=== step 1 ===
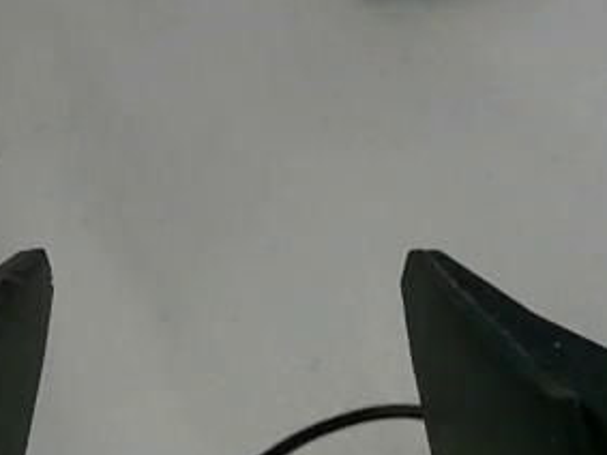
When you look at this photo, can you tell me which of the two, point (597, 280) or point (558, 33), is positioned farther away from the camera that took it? Point (558, 33).
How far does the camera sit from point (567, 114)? 42.0 centimeters.
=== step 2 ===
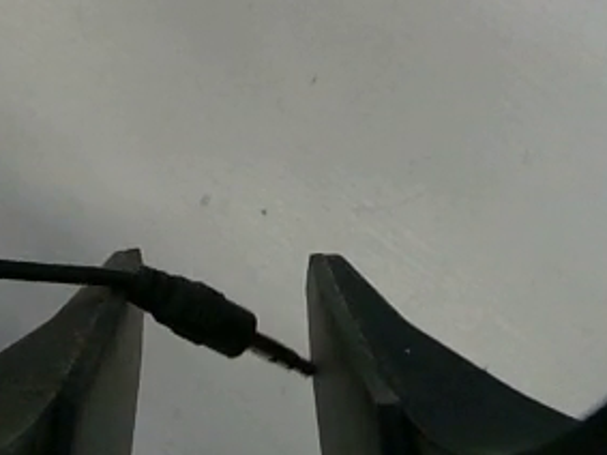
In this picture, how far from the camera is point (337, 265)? 14.0 centimeters.
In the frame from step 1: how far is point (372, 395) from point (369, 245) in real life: 7.5 centimeters.
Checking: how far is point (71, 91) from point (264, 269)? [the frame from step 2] 10.2 centimeters.
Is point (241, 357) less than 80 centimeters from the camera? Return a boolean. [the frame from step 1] True
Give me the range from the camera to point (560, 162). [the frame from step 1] 40.4 centimeters.
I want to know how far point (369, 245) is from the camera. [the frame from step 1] 39.8 centimeters.
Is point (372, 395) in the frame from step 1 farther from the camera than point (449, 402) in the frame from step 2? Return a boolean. True
